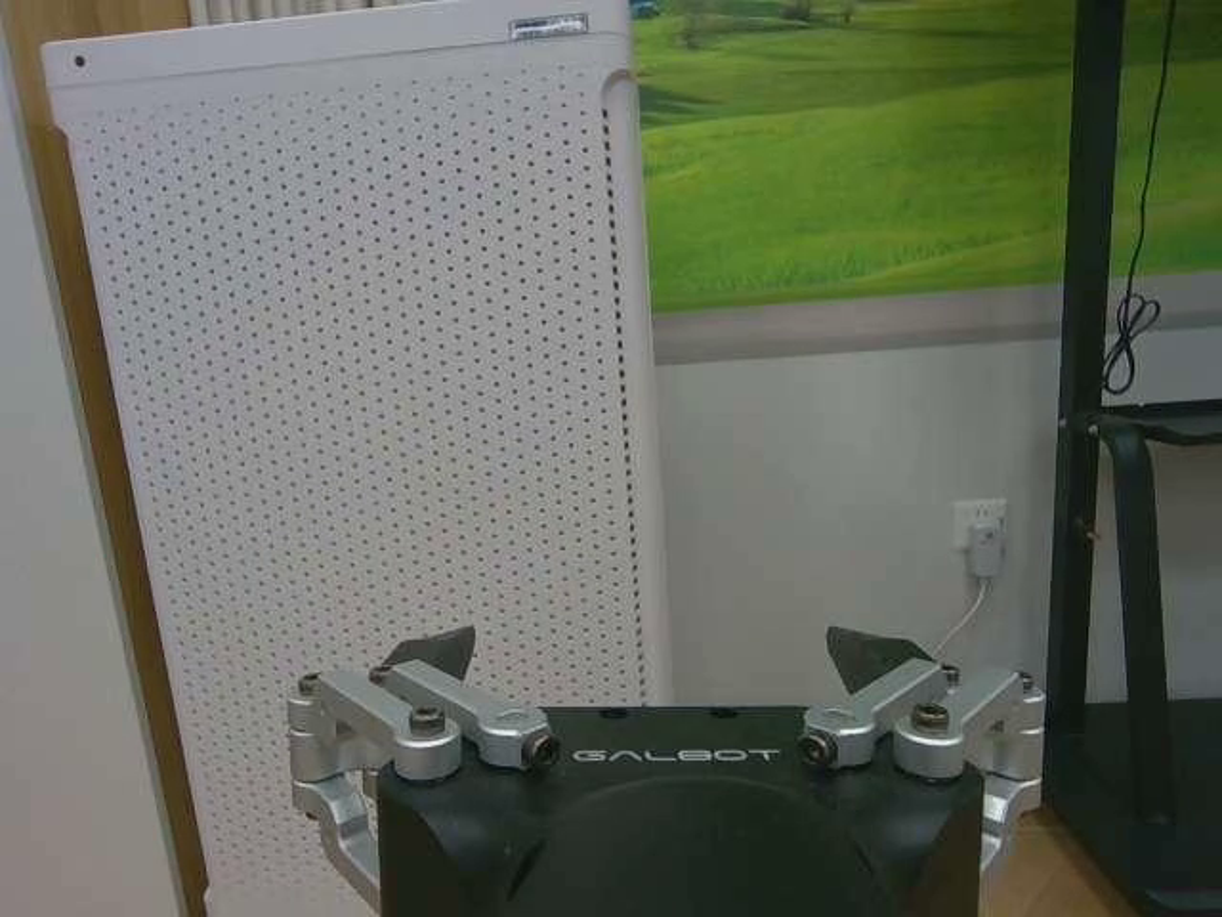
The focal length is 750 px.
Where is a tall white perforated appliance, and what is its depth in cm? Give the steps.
Position in the image: (384, 461)
Edge pixels: (133, 479), (651, 425)
Size in the image = sqrt((651 - 133)^2 + (479 - 425)^2) = 521 px
True size ≈ 54.2 cm
Depth = focal length * true size / size in the image = 750 * 54.2 / 521 = 78.0 cm
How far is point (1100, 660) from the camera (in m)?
1.262
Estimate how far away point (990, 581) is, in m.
1.256
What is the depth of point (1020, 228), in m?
1.139
